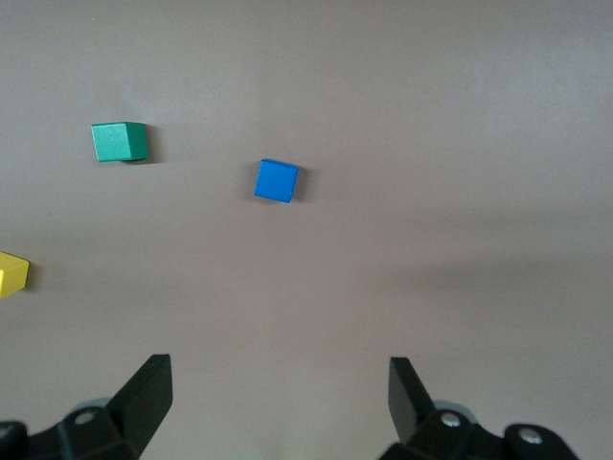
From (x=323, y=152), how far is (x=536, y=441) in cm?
47.2

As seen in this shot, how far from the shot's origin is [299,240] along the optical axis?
0.565m

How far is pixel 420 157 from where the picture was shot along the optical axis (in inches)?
20.80

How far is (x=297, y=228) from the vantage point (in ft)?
1.841

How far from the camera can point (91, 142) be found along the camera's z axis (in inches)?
21.46

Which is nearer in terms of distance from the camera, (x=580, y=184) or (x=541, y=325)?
(x=580, y=184)

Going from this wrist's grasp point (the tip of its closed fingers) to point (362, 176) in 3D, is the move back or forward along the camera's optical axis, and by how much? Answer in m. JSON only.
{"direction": "forward", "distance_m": 0.375}

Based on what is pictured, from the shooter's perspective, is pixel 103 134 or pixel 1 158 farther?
pixel 1 158

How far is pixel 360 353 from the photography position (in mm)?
606

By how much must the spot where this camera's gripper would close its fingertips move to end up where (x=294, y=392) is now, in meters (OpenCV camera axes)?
(-0.014, 0.214, 0.465)

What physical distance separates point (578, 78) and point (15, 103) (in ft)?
2.599

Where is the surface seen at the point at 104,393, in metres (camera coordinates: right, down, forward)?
(-0.360, 0.286, 0.648)

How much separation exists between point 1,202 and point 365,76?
586 mm

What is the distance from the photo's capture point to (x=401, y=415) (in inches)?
5.12

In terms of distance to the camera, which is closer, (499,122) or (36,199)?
(499,122)

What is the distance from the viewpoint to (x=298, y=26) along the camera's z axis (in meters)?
0.495

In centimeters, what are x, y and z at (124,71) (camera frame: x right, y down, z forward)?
(-26.0, -22.6, 51.9)

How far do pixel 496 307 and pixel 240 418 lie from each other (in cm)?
46.8

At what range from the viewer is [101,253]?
0.586m

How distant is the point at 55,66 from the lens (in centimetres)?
52.2

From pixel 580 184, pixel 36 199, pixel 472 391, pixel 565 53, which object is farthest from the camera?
pixel 472 391

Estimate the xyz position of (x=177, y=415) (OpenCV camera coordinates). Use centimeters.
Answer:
(-23.3, 32.6, 65.2)

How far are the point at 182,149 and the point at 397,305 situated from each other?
0.402 m

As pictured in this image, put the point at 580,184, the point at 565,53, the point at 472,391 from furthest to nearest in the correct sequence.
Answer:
the point at 472,391, the point at 580,184, the point at 565,53

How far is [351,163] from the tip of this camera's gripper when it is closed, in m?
0.409

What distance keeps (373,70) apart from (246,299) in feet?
1.274

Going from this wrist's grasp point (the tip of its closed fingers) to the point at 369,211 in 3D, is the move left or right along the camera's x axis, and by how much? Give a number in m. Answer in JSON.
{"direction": "right", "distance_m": 0.100}
